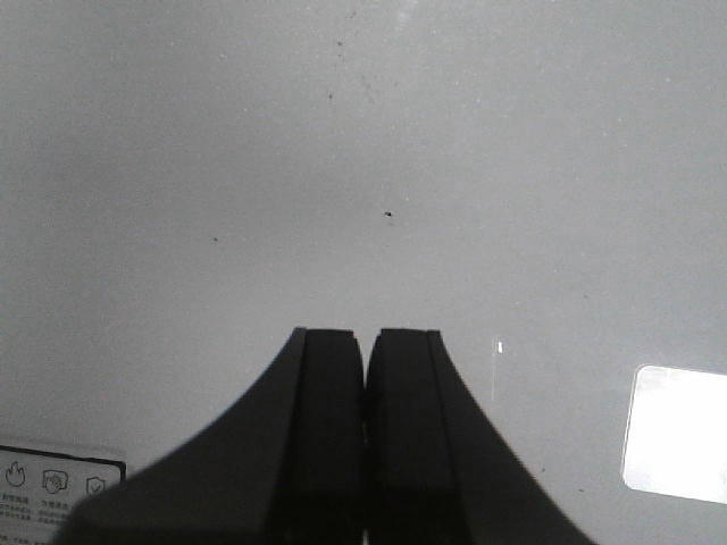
The distance from the camera to point (x=506, y=453) is 7.7 centimetres.
Seen from the camera, point (x=366, y=278) lies at a depth of 22.5 centimetres.
Measured from the camera, point (x=257, y=371) is 23.4 centimetres away.
